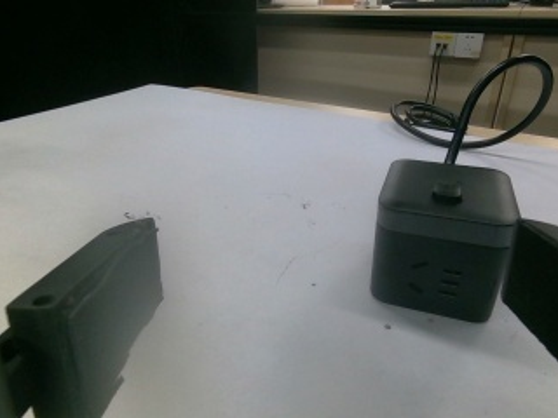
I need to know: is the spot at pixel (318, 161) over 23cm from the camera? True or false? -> True
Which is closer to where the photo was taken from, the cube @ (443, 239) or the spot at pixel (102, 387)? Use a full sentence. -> Of the spot at pixel (102, 387) and the cube @ (443, 239), the one nearer the lens is the spot at pixel (102, 387).
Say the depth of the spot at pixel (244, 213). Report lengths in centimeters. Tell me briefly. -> The depth of the spot at pixel (244, 213) is 28.0cm.
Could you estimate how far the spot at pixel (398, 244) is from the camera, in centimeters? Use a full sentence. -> The range from the camera to the spot at pixel (398, 244) is 17.1cm.
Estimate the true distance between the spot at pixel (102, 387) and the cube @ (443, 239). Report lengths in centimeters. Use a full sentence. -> From the spot at pixel (102, 387) to the cube @ (443, 239) it is 14.0cm.
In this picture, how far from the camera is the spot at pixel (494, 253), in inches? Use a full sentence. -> Looking through the camera, the spot at pixel (494, 253) is about 6.1in away.
